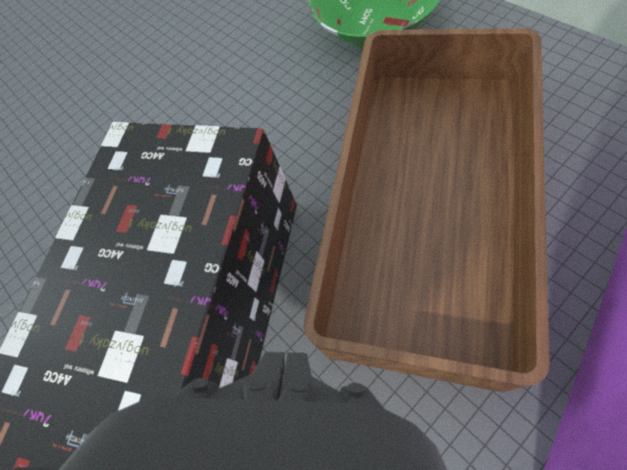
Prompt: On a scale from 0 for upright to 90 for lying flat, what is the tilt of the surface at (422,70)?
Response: 0 deg

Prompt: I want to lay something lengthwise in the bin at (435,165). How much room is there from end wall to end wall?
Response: 0.213 metres

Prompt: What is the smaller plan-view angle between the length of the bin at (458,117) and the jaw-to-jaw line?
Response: 80 deg

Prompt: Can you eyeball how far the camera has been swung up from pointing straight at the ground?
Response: 27 deg

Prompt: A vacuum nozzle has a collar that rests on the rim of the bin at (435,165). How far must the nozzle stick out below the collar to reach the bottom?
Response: 0.039 metres

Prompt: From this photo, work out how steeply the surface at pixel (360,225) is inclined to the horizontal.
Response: 0 deg

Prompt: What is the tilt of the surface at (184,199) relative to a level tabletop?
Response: 0 deg

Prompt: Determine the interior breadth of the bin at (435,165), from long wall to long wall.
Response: 0.103 metres

